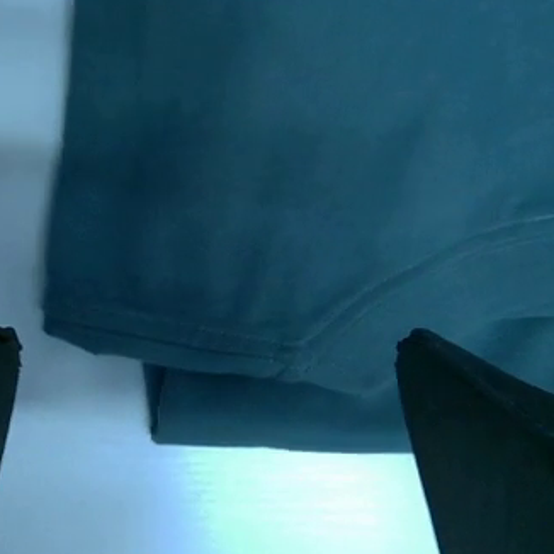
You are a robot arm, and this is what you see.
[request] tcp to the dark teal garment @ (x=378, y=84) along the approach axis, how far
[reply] 9.3 cm.
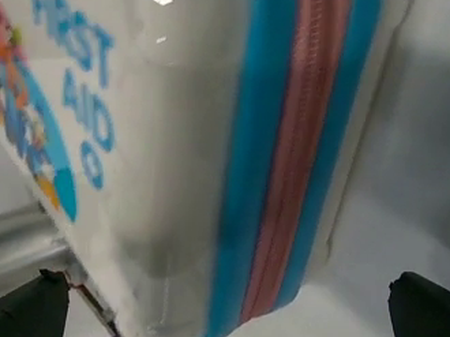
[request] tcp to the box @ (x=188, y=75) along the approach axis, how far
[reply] 2.0 cm.
